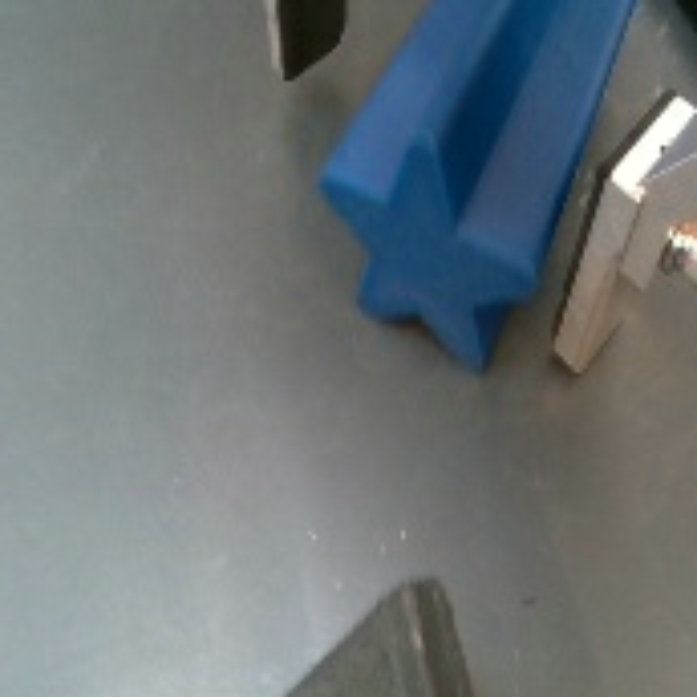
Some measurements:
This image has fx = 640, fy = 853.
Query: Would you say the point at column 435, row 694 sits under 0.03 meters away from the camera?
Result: No
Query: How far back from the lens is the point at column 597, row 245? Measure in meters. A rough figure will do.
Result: 0.11 meters
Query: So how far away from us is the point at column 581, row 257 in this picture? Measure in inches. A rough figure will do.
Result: 4 inches
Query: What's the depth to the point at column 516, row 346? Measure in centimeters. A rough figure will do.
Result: 13 centimeters
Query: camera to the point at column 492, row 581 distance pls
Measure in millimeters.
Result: 111 millimeters
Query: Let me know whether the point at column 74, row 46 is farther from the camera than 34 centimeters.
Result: No
